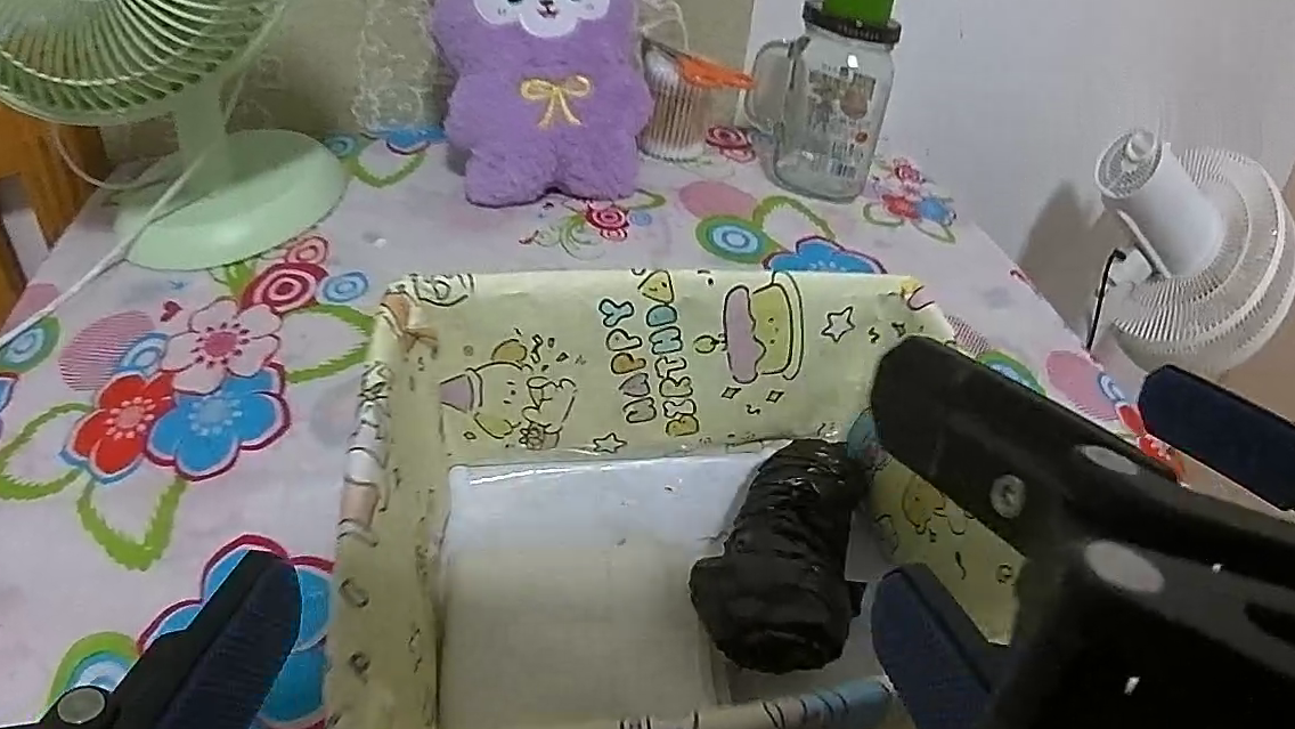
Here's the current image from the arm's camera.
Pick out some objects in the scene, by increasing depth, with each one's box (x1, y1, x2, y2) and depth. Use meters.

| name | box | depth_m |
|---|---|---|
| black plastic bag bundle | [690, 439, 870, 673] | 0.192 |
| glass mason jar mug | [746, 0, 901, 201] | 0.443 |
| cotton swab container | [638, 37, 752, 160] | 0.484 |
| white plastic roll | [1096, 129, 1224, 276] | 0.515 |

